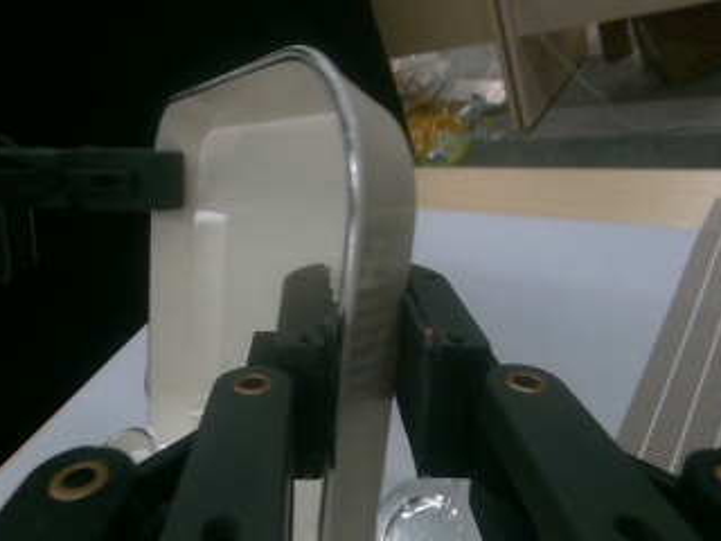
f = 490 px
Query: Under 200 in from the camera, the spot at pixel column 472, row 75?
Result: yes
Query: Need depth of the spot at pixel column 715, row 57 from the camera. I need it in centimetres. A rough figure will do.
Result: roughly 165 cm
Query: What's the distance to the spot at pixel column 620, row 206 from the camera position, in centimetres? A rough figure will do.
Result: roughly 41 cm
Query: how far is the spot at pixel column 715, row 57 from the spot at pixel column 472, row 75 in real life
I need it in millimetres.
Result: roughly 864 mm
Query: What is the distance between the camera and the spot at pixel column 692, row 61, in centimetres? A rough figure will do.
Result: roughly 166 cm
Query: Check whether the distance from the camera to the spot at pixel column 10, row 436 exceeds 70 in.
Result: no
